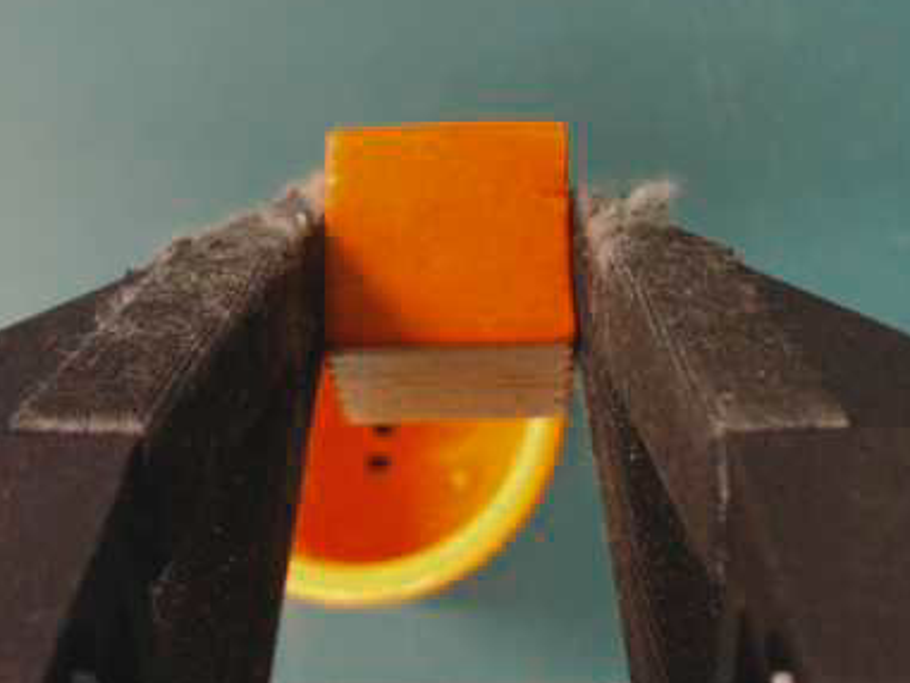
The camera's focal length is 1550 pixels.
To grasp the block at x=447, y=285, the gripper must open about 2.2 centimeters.
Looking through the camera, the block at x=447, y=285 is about 14.1 centimeters away.
